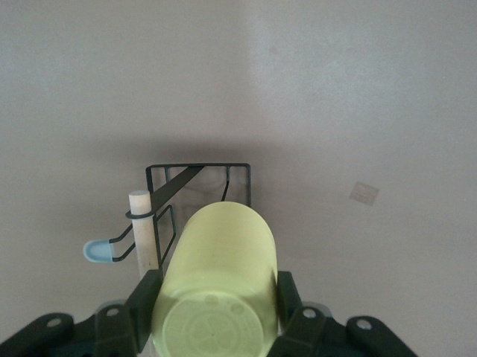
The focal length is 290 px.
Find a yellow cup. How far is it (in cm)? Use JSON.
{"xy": [216, 306], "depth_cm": 11.9}
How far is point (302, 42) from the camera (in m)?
0.318
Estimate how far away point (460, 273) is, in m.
0.362
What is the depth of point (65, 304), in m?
0.438
